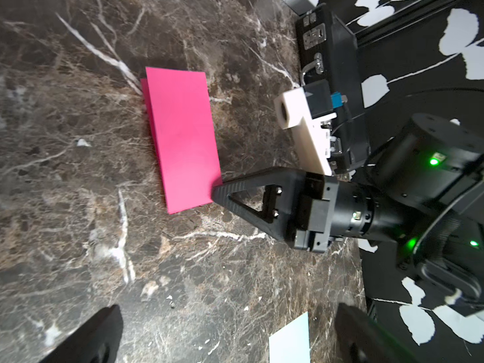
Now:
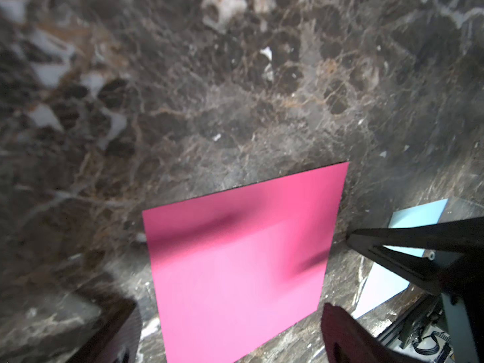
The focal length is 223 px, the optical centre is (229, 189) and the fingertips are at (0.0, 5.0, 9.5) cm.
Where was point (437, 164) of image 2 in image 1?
[287, 296]
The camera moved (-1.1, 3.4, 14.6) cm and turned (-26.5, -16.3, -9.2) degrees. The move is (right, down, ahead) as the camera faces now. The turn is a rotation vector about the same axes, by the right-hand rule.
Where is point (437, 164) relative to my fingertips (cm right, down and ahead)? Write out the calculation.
Same point in image 1: (287, 296)
Lens distortion: small
With the camera's turn undone = (287, 296) rotated by (26.5, 16.3, 9.2) degrees = (341, 203)
Shift in x = 341 - 437 = -96 px
Pixels from centre = 341 - 229 = 112 px
Depth = (focal length * move right - pixels from centre * move ahead) / shift = (223 * (-1.1) - 112 * 14.6) / (-96) = (-245.3 - 1635.2) / (-96) = -1880.5 / (-96) = 19.6 cm
Right of the camera ≈ 18.4 cm
Down from the camera ≈ -2.1 cm
From the fingertips = (right, down, depth) - fingertips = (18.4, -2.1, 19.6) - (0.0, 5.0, 9.5) = (18.4, -7.1, 10.1) cm
Is that point where the fingertips would close? no
